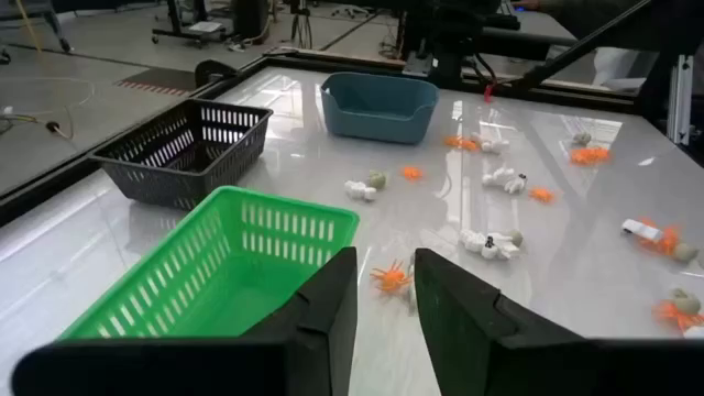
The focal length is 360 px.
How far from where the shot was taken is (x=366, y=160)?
43.6cm

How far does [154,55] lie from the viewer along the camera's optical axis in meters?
3.588

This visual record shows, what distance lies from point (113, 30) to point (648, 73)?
210.88 inches

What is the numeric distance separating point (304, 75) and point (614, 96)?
585 millimetres

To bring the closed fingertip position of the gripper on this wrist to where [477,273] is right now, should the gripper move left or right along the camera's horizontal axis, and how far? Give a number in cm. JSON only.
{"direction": "right", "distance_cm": 9.0}

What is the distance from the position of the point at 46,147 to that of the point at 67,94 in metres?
0.899

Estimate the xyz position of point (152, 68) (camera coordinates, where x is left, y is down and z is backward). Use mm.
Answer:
(1868, -1222, -3253)

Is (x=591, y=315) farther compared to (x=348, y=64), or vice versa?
(x=348, y=64)

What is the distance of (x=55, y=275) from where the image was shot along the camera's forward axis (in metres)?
0.264

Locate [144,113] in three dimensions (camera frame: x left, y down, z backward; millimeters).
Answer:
(1487, -618, -2497)

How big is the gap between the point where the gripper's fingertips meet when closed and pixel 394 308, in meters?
0.161

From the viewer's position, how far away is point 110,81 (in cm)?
294.6

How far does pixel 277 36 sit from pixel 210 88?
168.03 inches

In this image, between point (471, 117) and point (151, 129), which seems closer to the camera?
point (151, 129)

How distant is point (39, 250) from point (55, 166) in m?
0.114

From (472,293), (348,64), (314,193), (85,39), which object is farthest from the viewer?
(85,39)

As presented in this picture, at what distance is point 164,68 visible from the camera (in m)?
3.272

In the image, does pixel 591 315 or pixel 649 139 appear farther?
pixel 649 139

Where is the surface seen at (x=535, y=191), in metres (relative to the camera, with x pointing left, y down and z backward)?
(-0.201, -0.011, -0.397)

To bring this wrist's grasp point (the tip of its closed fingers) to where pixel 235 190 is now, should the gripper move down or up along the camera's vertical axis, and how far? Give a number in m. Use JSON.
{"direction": "up", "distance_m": 0.027}

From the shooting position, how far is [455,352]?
0.245 ft

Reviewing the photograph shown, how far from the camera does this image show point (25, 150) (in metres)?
2.022

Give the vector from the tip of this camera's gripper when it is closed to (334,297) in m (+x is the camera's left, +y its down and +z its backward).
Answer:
(0.014, 0.000, 0.037)

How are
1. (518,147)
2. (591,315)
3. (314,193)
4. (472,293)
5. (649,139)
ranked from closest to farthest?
(472,293)
(591,315)
(314,193)
(518,147)
(649,139)

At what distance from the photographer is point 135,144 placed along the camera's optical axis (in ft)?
1.165

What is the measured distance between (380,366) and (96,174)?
0.354 meters

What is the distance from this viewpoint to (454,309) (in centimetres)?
7.4
